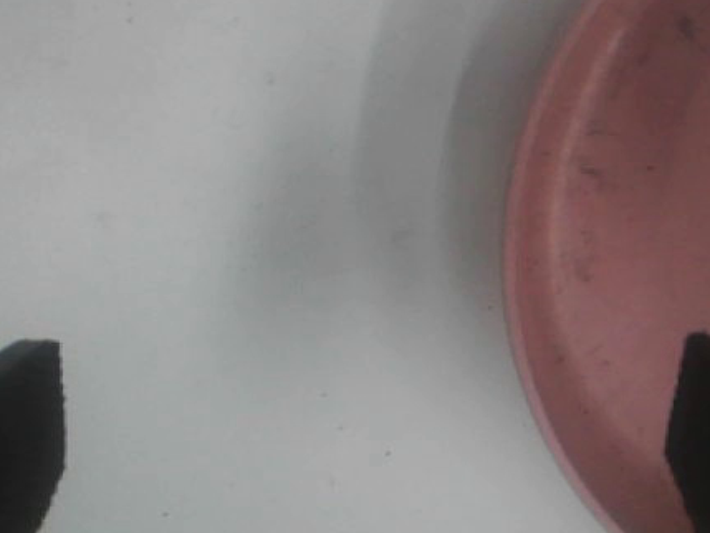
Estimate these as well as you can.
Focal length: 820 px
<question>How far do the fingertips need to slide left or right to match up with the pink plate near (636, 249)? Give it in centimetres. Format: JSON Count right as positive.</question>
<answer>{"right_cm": 7}</answer>
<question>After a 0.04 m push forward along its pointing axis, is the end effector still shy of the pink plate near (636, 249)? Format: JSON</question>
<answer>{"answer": true}</answer>
